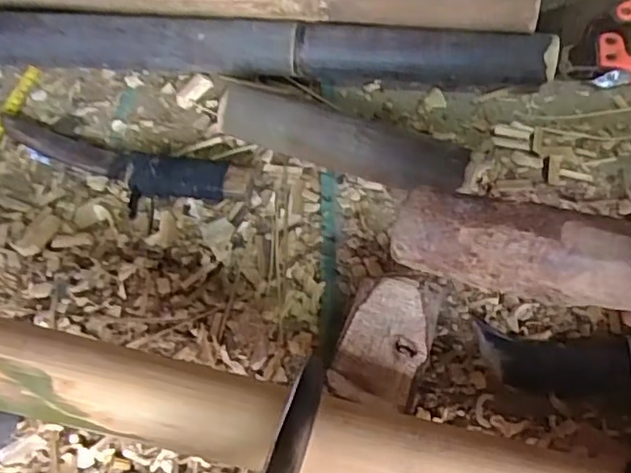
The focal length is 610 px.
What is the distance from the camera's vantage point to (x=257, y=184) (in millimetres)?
651

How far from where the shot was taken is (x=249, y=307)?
1.873 feet

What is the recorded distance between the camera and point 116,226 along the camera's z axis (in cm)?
63.3

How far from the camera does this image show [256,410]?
413 mm

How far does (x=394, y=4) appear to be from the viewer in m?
0.65

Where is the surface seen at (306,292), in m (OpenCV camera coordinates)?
(-0.007, 0.054, 0.573)

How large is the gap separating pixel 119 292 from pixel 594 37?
0.58 m

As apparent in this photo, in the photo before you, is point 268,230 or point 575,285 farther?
point 268,230

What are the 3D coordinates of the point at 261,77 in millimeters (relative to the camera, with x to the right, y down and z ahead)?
(-58, -176, 712)

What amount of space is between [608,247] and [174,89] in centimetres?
50.7

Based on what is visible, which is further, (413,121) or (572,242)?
(413,121)

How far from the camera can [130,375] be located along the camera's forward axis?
0.42 m

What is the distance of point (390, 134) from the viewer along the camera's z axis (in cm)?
59.3

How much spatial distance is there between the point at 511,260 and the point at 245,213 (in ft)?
0.99

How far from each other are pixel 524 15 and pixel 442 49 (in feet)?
0.29

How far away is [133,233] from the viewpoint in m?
0.63

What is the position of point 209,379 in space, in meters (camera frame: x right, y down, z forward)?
(-0.073, 0.101, 0.428)

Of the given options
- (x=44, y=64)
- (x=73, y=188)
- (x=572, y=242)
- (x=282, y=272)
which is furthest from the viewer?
(x=44, y=64)

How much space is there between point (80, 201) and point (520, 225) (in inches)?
17.72

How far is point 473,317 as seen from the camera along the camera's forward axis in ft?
1.80

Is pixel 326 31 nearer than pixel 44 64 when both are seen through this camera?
Yes

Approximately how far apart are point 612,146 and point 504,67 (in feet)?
0.46

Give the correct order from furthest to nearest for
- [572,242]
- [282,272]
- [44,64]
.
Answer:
1. [44,64]
2. [282,272]
3. [572,242]
